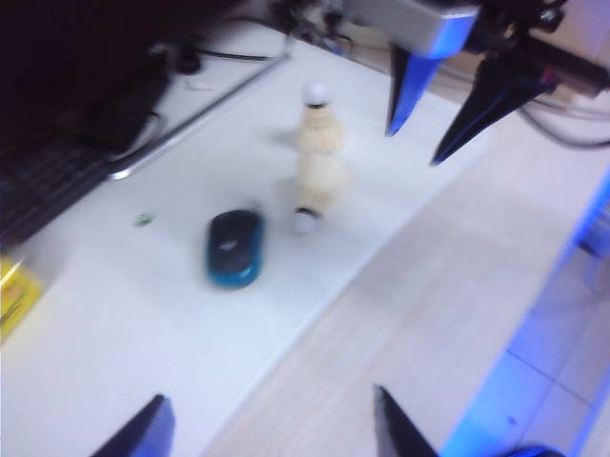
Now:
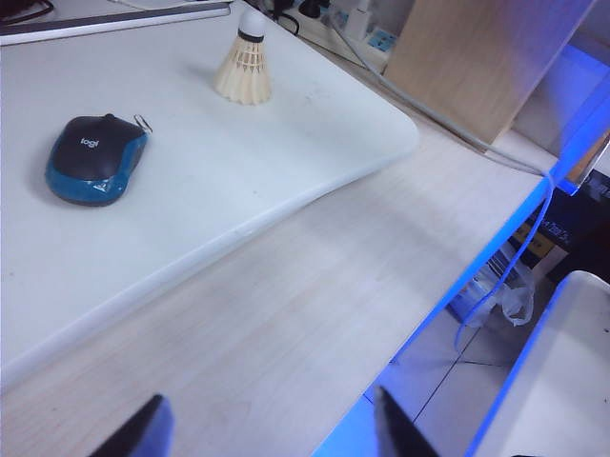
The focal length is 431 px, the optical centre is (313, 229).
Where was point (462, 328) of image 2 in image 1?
[600, 264]
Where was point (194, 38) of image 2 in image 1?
[270, 103]
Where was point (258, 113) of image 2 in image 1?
[338, 160]
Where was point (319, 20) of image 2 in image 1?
[371, 26]
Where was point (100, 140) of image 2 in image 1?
[234, 240]
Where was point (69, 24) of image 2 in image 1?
[177, 131]
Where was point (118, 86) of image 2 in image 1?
[228, 174]
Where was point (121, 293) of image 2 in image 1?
[278, 350]
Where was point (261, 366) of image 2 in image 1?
[391, 377]
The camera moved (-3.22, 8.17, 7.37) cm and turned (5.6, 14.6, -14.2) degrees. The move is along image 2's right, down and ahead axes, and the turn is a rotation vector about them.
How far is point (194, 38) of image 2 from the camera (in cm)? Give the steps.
In image 1: (270, 103)
Lens distortion: small
With the camera's turn undone = (270, 103) rotated by (-5.6, -14.6, 14.2) degrees = (186, 122)
Shift in y = 122 - 38 = 84 px
Pixels from centre = 122 - 229 = -107 px
Depth = (focal length * move down - pixels from centre * move ahead) / shift = (431 * 8.17 - (-107) * 7.37) / 84 = (3521.27 - (-788.59)) / 84 = 4309.86 / 84 = 51.3 cm
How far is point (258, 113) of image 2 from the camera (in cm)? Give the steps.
In image 1: (338, 160)
Lens distortion: small
With the camera's turn undone = (338, 160) rotated by (-5.6, -14.6, 14.2) degrees = (240, 196)
Shift in y = 196 - 113 = 83 px
Pixels from centre = 196 - 229 = -33 px
Depth = (focal length * move down - pixels from centre * move ahead) / shift = (431 * 8.17 - (-33) * 7.37) / 83 = (3521.27 - (-243.21)) / 83 = 3764.48 / 83 = 45.4 cm
